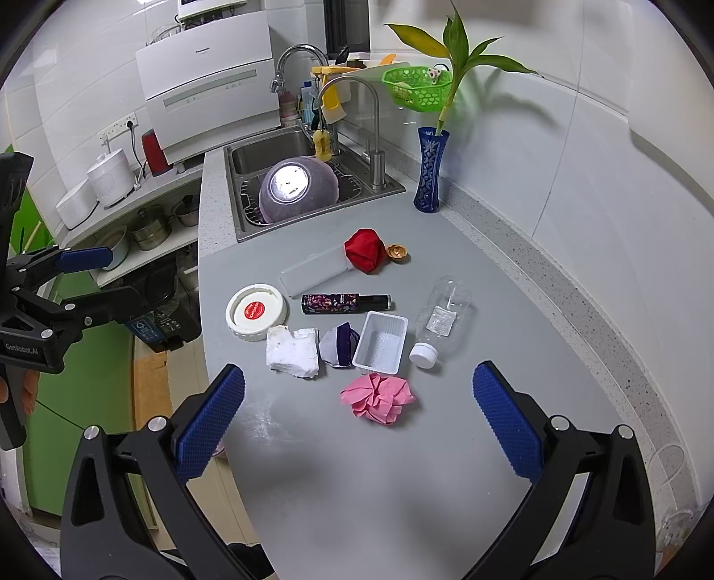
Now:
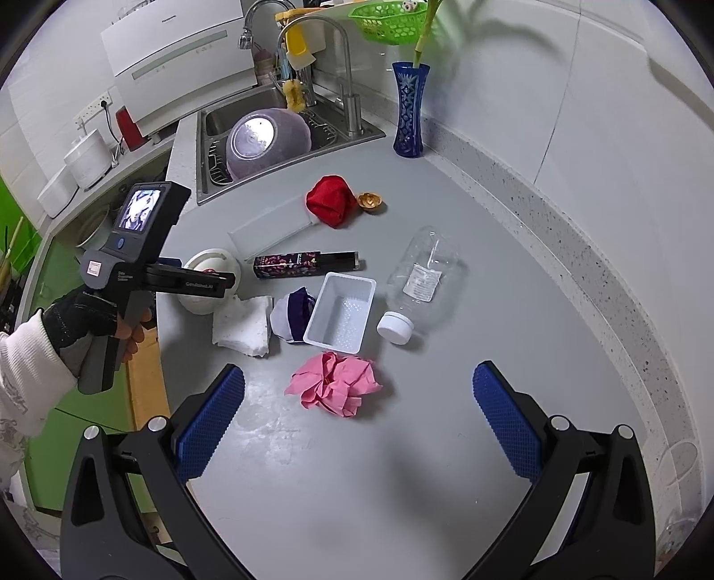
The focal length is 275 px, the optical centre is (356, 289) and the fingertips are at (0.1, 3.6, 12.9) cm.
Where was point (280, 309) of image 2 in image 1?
[328, 339]
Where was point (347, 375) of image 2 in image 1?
[390, 390]
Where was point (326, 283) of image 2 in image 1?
[368, 320]
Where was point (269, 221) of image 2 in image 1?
[315, 265]
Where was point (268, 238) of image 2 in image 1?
[312, 279]
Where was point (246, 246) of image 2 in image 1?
[293, 285]
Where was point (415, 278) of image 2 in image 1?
[436, 318]
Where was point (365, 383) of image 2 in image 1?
[403, 395]
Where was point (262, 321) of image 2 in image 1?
[313, 348]
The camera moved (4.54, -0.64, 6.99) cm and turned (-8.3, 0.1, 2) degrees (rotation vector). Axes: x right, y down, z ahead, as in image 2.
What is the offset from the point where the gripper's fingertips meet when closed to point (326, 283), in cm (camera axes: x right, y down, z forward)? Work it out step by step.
In image 1: (368, 320)
Lens distortion: small
Without the rotation = (368, 320) rotated by (8.3, -0.1, -2) degrees = (368, 280)
Shift in x = 368 - 326 = 42 px
Pixels from centre = 368 - 356 = 12 px
Depth = (focal length * move right - pixels from centre * move ahead) / shift = (275 * 4.54 - 12 * 6.99) / 42 = (1248.5 - 83.88) / 42 = 1164.62 / 42 = 27.7 cm
Right of the camera = (x - centre x) * depth / focal length = (326 - 356) * 27.7 / 275 = -3.0 cm
Down from the camera = (y - centre y) * depth / focal length = (283 - 289) * 27.7 / 275 = -0.6 cm
From the fingertips = (right, down, depth) - fingertips = (-3.0, -0.6, 27.7) - (0.1, 3.6, 12.9) = (-3.1, -4.2, 14.8) cm
Between the fingers? no
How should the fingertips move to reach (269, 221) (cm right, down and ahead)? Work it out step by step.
In image 1: (315, 265)
Lens distortion: too large to triangulate
Depth by eye ≈ 32.5 cm
Right of the camera ≈ -11.0 cm
Down from the camera ≈ -8.5 cm
From the fingertips = (right, down, depth) - fingertips = (-11.0, -8.5, 32.5) - (0.1, 3.6, 12.9) = (-11.1, -12.1, 19.6) cm
Between the fingers? no
